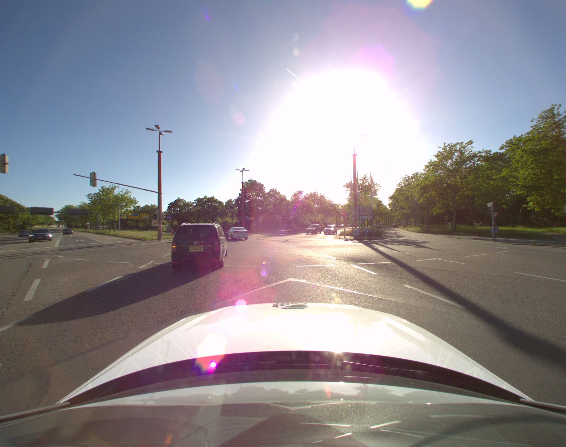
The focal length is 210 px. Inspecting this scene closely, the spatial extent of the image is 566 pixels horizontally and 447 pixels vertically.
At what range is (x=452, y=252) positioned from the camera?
33.8ft

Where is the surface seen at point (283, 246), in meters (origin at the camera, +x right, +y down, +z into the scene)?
(-0.22, 1.62, 14.23)

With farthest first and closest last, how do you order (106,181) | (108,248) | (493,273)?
(106,181) > (108,248) > (493,273)

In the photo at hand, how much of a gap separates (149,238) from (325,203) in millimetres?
57453

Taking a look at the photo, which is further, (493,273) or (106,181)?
(106,181)

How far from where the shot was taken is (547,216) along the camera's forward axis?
35183 millimetres

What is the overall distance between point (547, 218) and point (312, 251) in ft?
160

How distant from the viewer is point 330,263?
8.05 meters

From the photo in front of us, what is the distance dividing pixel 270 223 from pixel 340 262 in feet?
182

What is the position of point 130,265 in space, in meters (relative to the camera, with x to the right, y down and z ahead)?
(-6.02, 1.65, 8.15)

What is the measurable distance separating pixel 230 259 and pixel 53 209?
7948cm

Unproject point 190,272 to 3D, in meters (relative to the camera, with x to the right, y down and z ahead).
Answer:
(-3.02, 1.56, 6.64)

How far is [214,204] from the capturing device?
228 ft

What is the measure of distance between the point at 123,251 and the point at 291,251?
10.7 m

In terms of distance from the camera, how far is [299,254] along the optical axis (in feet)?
33.0

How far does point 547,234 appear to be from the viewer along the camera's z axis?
22.8m

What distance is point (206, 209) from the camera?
67.1 metres

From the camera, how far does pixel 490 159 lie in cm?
4092

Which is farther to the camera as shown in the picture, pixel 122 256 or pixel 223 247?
pixel 122 256

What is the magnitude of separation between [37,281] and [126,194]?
5335 cm

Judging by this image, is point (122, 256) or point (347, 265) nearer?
point (347, 265)

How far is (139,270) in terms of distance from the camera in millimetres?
7336

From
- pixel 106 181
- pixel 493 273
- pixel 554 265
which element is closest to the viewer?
pixel 493 273
